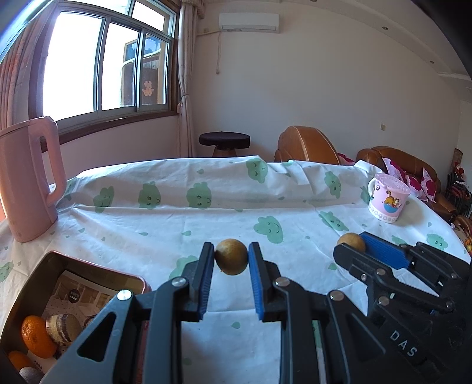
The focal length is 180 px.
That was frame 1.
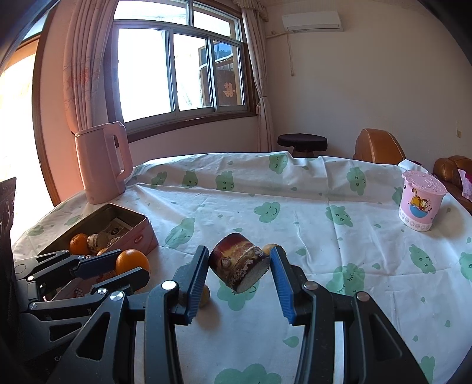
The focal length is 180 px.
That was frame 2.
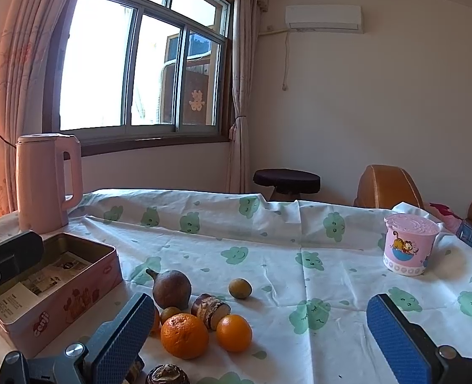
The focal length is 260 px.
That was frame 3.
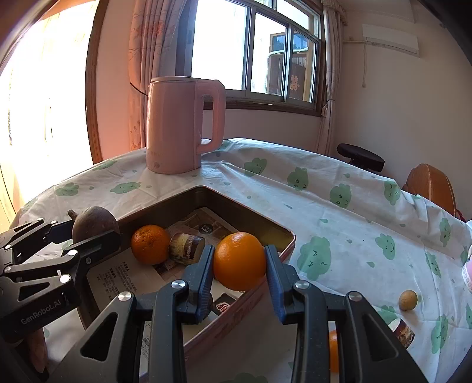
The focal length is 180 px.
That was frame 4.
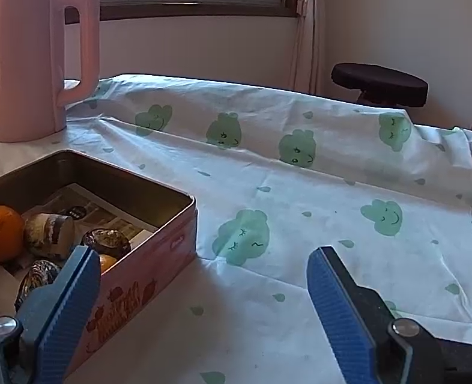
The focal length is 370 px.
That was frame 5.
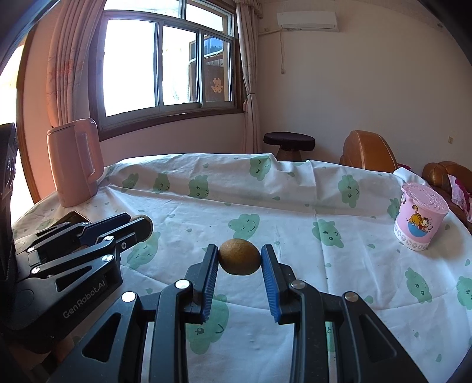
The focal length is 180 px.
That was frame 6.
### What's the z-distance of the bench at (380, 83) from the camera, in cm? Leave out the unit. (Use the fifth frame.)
184

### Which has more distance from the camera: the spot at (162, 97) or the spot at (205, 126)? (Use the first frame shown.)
spot at (205, 126)

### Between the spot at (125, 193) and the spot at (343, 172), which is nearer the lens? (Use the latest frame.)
spot at (343, 172)

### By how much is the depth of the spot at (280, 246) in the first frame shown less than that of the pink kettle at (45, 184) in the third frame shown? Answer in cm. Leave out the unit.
22

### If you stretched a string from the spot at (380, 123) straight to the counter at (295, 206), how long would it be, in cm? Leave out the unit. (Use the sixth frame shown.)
225

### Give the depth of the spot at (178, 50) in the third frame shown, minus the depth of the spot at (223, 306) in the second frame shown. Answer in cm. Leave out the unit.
169

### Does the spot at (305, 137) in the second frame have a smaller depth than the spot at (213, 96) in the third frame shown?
yep

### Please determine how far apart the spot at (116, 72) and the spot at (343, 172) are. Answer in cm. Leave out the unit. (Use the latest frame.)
148

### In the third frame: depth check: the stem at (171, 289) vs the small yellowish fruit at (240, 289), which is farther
small yellowish fruit

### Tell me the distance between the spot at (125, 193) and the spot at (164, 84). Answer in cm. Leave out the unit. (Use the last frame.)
138

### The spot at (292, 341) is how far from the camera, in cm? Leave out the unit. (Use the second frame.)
12

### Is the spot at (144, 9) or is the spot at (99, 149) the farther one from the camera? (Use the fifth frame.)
spot at (144, 9)

